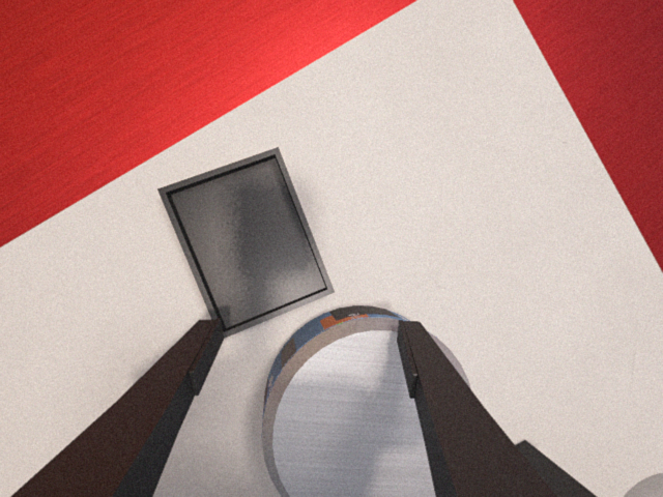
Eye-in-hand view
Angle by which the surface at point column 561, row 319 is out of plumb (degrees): 90
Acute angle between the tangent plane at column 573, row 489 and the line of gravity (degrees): 0
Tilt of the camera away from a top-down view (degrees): 9
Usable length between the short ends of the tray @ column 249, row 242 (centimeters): 6
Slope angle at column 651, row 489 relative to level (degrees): 83
